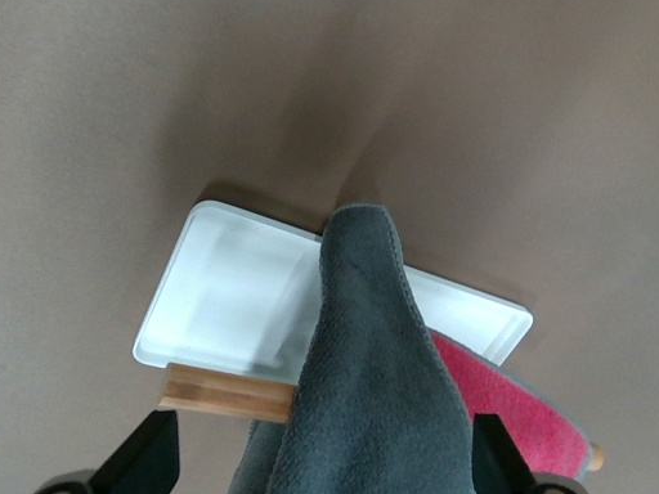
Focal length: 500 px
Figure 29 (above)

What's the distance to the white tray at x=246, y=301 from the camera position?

About 11.4 inches

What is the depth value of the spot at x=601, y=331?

About 15.1 inches

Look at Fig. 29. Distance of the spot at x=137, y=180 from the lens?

About 9.6 inches

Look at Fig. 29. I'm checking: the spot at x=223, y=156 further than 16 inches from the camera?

No

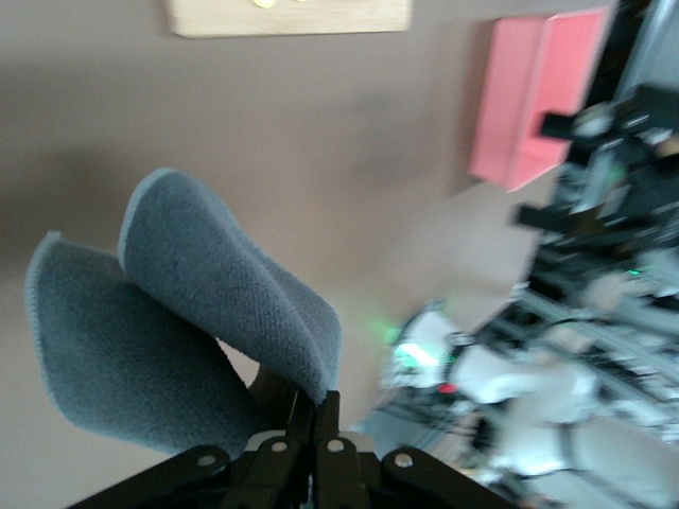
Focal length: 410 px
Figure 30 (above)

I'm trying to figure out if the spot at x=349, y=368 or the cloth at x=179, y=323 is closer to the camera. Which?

The cloth at x=179, y=323

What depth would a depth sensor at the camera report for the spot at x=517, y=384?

About 34.7 inches

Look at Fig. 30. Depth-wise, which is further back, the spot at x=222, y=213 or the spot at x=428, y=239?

The spot at x=428, y=239

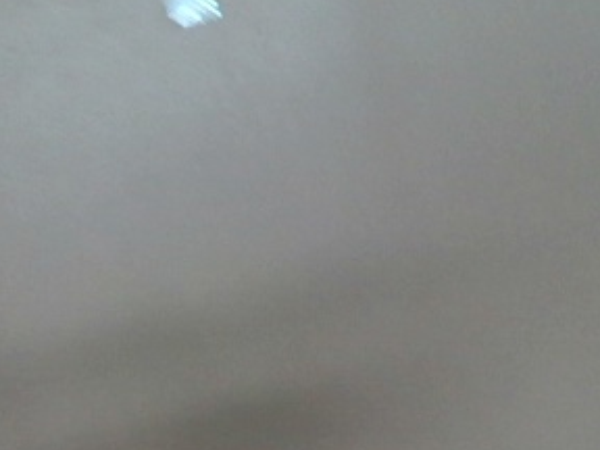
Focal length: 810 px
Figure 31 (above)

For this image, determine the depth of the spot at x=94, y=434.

About 20.3 inches

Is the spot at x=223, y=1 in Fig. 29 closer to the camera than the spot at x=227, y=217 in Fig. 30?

No

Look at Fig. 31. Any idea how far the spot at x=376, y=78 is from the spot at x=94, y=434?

About 11.5 inches

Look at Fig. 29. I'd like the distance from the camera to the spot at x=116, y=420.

About 12.5 inches

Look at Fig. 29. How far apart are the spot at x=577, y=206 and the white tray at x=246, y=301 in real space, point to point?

About 8.5 inches

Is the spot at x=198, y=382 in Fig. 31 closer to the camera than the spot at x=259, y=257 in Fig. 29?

No

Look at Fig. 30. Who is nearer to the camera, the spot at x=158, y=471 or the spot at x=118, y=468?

The spot at x=158, y=471

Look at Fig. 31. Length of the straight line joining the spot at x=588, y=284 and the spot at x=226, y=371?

About 9.7 inches

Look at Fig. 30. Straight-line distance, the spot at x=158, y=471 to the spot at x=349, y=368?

About 32.8 inches

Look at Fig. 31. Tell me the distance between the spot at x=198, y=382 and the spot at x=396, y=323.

About 5.4 inches

